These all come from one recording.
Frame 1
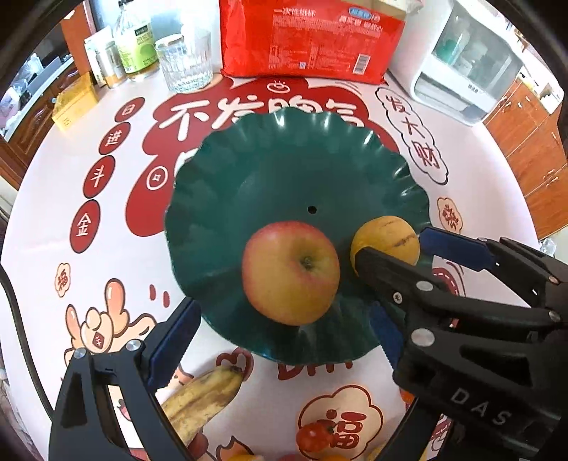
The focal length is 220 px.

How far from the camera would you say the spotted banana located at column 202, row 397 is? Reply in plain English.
Roughly 11.0 cm.
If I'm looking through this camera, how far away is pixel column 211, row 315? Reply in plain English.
Roughly 13.3 cm from the viewpoint.
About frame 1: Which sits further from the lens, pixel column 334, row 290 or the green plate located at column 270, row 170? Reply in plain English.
The green plate located at column 270, row 170 is the farther one.
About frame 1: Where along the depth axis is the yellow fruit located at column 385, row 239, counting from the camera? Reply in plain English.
I'd say 13.4 cm.
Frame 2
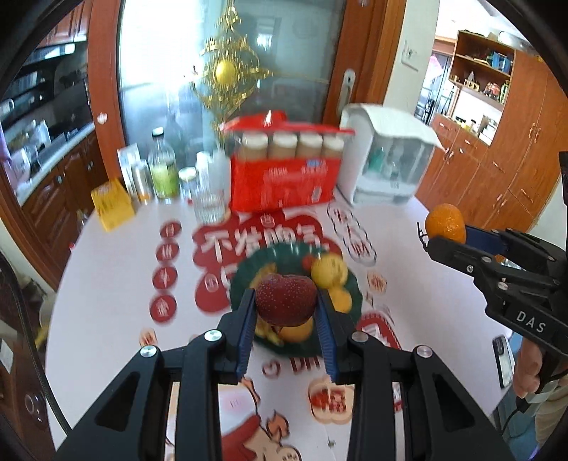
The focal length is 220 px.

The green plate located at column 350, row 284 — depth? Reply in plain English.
Roughly 40.3 cm.
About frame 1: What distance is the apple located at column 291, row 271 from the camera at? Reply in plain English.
Maybe 11.4 cm.
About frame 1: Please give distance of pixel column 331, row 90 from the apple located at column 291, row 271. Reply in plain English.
About 30.1 cm.
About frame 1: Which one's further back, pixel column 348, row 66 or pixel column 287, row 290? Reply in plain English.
Looks like pixel column 348, row 66.
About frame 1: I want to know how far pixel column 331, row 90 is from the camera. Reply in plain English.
Its depth is about 27.2 cm.
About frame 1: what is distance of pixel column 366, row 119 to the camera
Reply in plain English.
That's 25.4 cm.
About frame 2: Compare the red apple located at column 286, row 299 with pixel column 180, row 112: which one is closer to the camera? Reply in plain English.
That would be the red apple located at column 286, row 299.
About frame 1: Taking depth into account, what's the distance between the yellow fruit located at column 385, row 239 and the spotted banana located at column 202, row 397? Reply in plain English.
Around 16.2 cm.
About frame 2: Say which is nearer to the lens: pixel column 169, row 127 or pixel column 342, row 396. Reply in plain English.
I'd say pixel column 342, row 396.
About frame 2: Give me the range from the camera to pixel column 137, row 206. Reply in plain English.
Depth: 50.9 cm.
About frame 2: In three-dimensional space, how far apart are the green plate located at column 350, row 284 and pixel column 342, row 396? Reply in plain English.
Around 21.3 cm.
